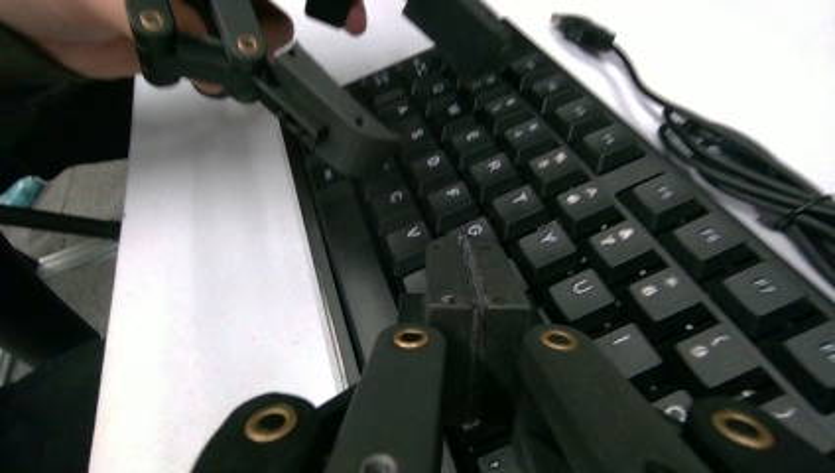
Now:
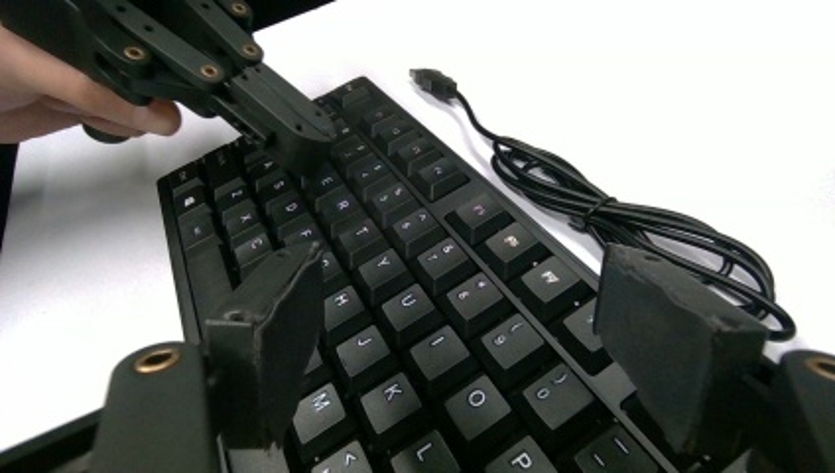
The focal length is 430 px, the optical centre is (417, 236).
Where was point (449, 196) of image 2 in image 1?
[621, 169]
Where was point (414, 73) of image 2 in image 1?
[559, 19]
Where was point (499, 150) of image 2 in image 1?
[670, 120]
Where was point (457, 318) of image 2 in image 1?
[642, 316]
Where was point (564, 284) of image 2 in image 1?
[784, 298]
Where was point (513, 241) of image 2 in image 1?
[711, 236]
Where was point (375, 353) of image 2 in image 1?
hidden
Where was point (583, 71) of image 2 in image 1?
[774, 32]
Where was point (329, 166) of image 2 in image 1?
[473, 120]
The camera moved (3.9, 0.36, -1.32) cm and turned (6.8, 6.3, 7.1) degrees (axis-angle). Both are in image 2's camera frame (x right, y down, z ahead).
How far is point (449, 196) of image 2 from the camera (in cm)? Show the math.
Same point in image 1: (621, 169)
Lens distortion: small
With the camera's turn undone = (621, 169) rotated by (-6.8, -6.3, -7.1) degrees = (557, 202)
Shift in x = 557 − 449 = 108 px
Pixels from centre = 557 − 417 = 140 px
Depth = (focal length × move right − pixels from centre × move ahead) ÷ shift = (430 × 3.9 − 140 × (-1.32)) ÷ 108 = (1677 − (-184.8)) ÷ 108 = 1861.8 ÷ 108 = 17.2 cm
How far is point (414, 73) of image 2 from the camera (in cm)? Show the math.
Same point in image 1: (559, 19)
Lens distortion: small
With the camera's turn undone = (559, 19) rotated by (-6.8, -6.3, -7.1) degrees = (480, 73)
Shift in x = 480 − 414 = 66 px
Pixels from centre = 480 − 417 = 63 px
Depth = (focal length × move right − pixels from centre × move ahead) ÷ shift = (430 × 3.9 − 63 × (-1.32)) ÷ 66 = (1677 − (-83.16)) ÷ 66 = 1760.16 ÷ 66 = 26.7 cm
